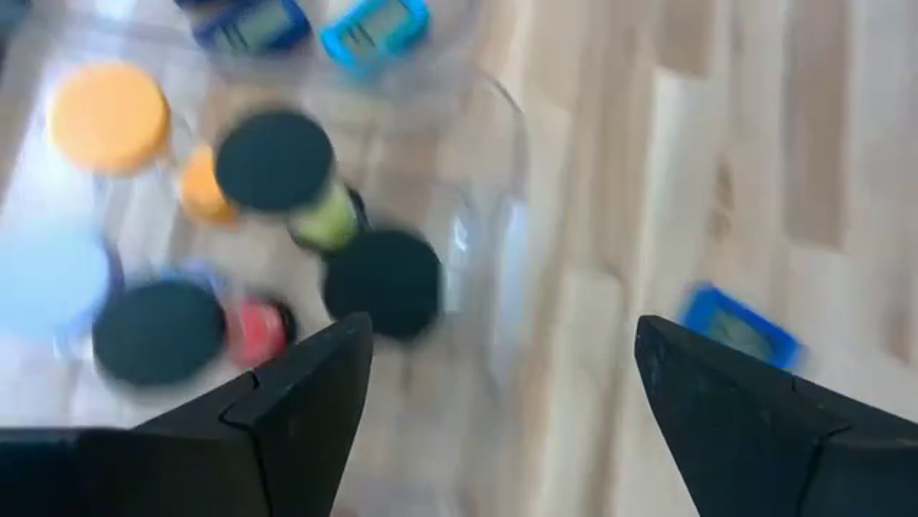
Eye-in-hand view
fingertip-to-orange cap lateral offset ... left by 15 cm
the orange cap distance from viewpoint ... 18 cm
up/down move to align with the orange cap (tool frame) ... up by 5 cm
